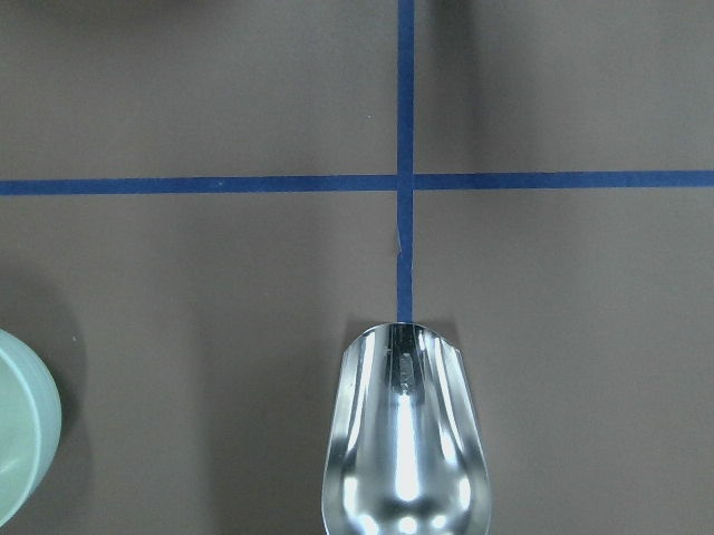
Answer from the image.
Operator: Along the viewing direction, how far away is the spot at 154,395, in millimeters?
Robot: ~346 millimeters
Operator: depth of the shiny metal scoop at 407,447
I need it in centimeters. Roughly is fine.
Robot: ~31 centimeters
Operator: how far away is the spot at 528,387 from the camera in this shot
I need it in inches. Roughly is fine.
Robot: ~13 inches
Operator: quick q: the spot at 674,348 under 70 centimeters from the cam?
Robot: Yes
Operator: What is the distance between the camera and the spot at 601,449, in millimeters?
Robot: ~330 millimeters
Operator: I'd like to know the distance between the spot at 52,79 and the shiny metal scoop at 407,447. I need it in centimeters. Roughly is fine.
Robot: ~33 centimeters
